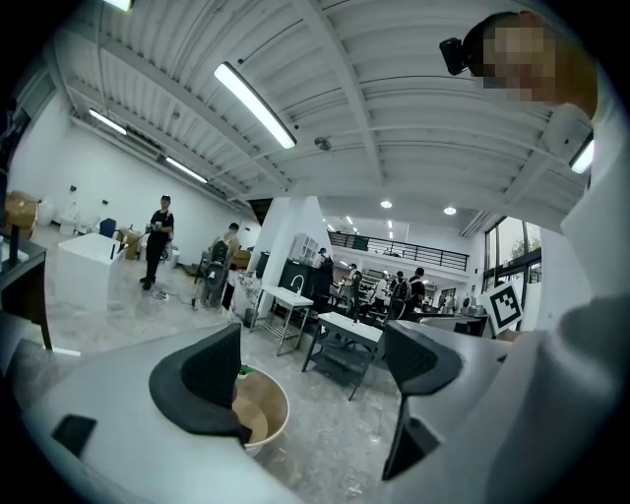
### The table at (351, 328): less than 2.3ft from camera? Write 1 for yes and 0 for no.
0

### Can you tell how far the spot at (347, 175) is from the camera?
7.8ft

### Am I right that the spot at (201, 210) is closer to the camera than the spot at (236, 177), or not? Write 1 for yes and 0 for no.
0

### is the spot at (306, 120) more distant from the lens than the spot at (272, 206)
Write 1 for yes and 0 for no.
0

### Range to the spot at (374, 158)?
5.2ft

